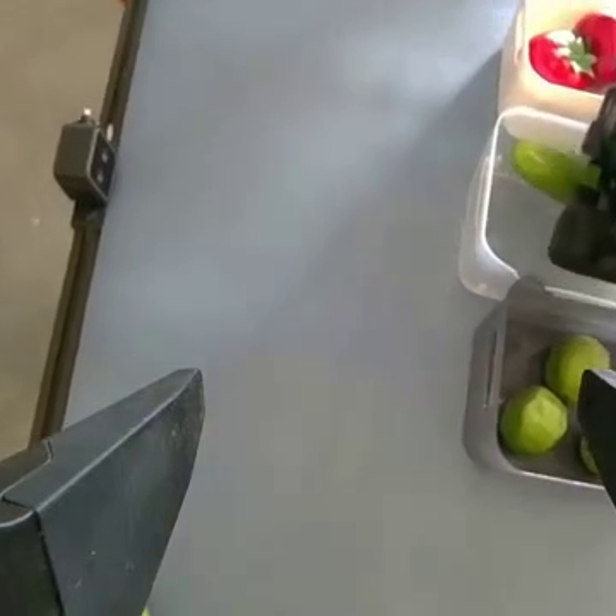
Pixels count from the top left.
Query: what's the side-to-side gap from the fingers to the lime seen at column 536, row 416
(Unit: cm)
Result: right: 12.4 centimeters
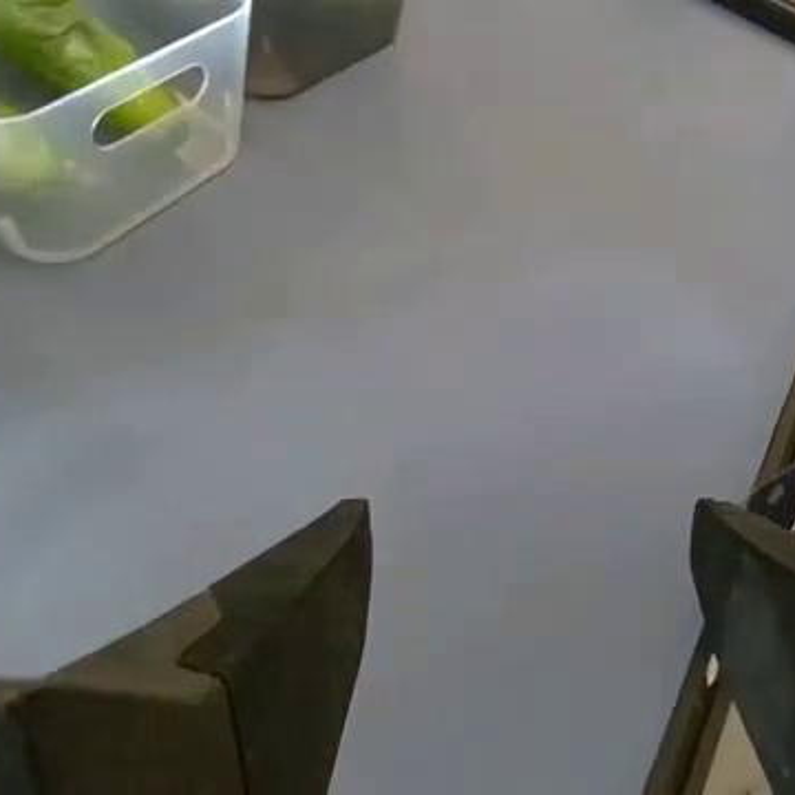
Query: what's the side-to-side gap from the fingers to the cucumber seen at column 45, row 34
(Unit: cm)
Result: left: 21.0 centimeters
